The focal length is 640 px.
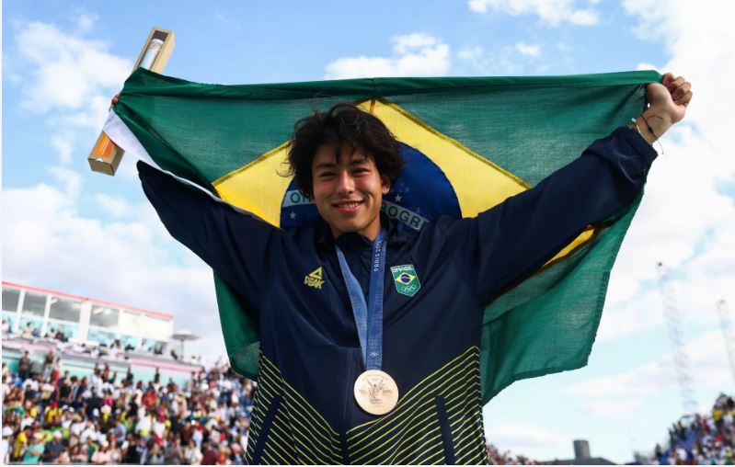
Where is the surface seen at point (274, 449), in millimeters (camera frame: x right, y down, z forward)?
(-403, 936, 2764)

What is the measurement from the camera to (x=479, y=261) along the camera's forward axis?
2.93 m

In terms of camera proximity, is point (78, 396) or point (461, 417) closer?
point (461, 417)

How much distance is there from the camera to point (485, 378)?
355 centimetres

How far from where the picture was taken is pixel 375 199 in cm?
311

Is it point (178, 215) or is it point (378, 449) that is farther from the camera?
point (178, 215)

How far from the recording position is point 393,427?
2.51m

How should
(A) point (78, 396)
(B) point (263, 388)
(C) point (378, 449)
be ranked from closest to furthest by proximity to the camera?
(C) point (378, 449), (B) point (263, 388), (A) point (78, 396)

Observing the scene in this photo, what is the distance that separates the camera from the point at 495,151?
12.3 feet

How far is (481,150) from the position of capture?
376 cm

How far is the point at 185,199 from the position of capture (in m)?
3.50

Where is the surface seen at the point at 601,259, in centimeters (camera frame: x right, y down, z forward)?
(129, 14, 352)

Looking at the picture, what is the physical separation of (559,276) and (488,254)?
84cm

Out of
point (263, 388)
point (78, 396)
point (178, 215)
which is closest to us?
point (263, 388)

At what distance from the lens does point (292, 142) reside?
11.9 ft

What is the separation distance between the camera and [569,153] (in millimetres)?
3639

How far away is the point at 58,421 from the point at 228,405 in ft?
24.2

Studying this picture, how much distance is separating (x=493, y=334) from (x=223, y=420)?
20147 millimetres

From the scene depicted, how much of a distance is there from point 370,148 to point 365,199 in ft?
0.92

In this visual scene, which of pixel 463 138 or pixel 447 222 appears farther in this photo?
pixel 463 138

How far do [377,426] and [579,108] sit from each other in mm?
2213

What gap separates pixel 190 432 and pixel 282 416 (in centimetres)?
1757

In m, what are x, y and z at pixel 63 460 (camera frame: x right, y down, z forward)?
(-7.38, 5.50, 15.45)
